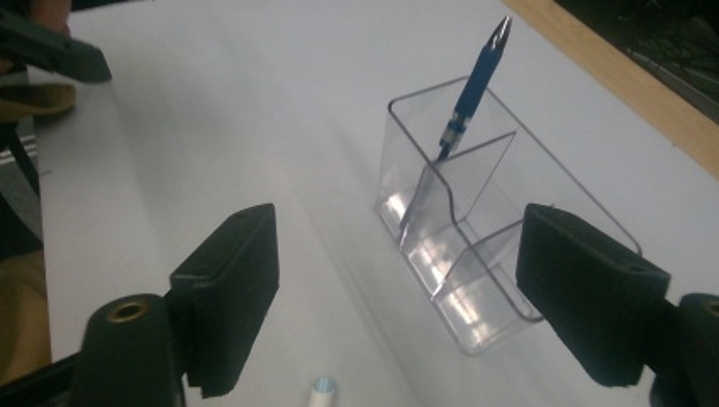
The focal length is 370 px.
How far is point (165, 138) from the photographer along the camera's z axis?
30.7 centimetres

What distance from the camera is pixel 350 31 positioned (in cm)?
40.2

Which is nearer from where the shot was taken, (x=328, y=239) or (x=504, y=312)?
(x=504, y=312)

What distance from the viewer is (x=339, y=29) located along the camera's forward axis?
0.402 metres

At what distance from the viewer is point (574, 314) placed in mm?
80

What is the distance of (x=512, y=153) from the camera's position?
0.206m

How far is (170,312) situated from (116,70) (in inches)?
14.70

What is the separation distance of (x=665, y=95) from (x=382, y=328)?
421 mm

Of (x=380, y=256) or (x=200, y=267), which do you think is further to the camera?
(x=380, y=256)

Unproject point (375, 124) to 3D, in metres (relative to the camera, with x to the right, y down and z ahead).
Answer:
(0.015, -0.070, 0.331)

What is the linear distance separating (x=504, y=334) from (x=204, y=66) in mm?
346

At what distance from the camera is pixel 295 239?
0.265 meters

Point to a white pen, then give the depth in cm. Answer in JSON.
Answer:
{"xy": [323, 390], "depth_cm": 21.1}

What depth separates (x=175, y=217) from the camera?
10.58 inches

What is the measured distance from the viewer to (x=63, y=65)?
0.566 ft

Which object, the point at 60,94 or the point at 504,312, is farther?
the point at 60,94

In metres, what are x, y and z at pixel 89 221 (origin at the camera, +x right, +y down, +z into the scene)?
(-0.194, 0.013, 0.263)

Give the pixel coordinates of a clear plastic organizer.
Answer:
(475,246)

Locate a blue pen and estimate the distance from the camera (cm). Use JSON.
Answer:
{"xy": [473, 83], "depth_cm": 20.5}

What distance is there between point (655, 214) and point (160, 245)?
38.2cm
